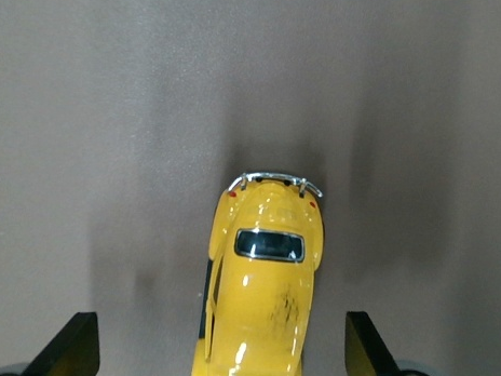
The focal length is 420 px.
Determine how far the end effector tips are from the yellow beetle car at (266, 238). About 41 mm
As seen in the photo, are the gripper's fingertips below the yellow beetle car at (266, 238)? Yes
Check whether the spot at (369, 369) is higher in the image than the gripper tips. No
